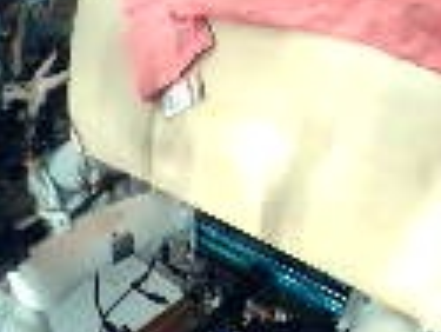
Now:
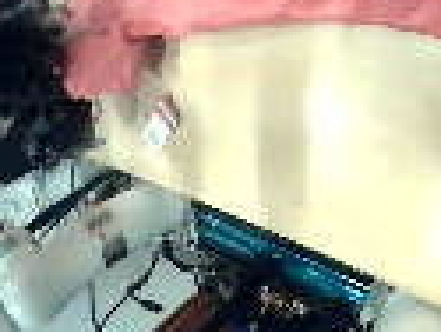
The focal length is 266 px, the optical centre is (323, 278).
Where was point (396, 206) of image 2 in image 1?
[373, 230]
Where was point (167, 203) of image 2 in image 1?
[173, 210]
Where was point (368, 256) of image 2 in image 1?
[348, 269]
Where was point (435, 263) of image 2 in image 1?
[401, 276]
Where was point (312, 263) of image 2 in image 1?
[296, 273]
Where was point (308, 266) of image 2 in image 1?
[293, 277]
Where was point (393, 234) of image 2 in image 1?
[369, 252]
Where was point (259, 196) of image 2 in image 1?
[261, 213]
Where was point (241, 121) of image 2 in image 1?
[254, 150]
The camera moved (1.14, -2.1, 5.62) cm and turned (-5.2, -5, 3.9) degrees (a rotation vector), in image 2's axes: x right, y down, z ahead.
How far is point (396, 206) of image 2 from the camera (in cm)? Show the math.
In image 1: (373, 230)
Lens distortion: small
Without the rotation = (373, 230) rotated by (5.2, 5, -3.9) degrees = (394, 199)
Parallax in y = 199 − 206 = -7 px, too small to triangulate
Depth by eye ≈ 21.5 cm
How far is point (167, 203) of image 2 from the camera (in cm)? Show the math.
In image 1: (173, 210)
Lens distortion: too large to triangulate
Depth by eye ≈ 39.4 cm
